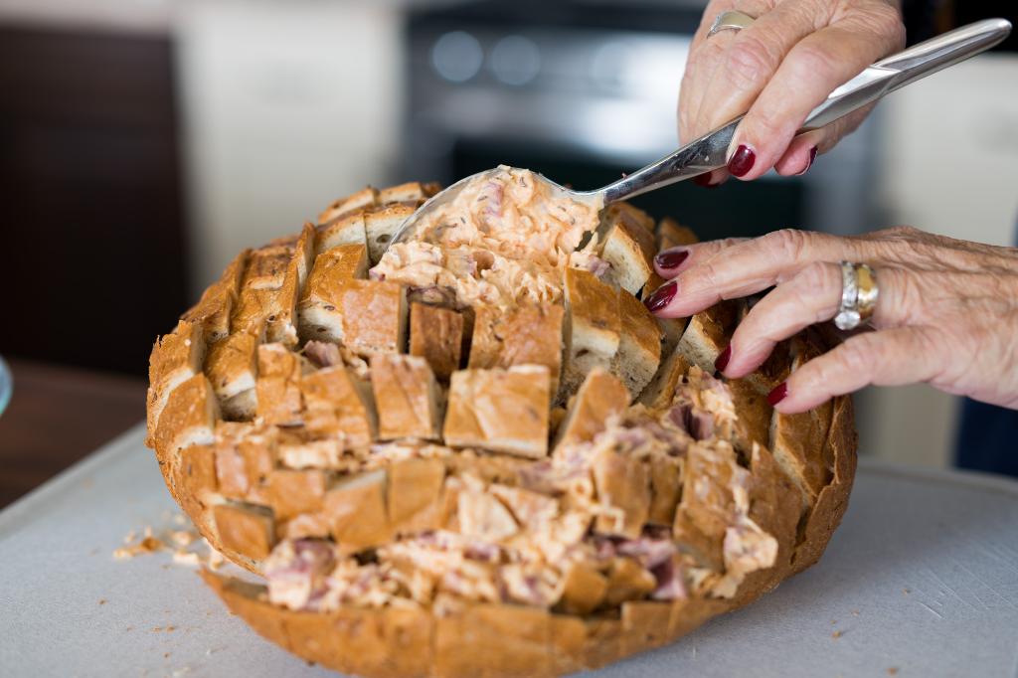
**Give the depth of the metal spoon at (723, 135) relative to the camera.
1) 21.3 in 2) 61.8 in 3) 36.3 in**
1

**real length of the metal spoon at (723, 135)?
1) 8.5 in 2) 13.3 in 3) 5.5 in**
1

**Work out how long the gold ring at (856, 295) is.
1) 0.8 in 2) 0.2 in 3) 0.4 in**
1

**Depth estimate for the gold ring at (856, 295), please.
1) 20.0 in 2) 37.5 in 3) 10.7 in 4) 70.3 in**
1

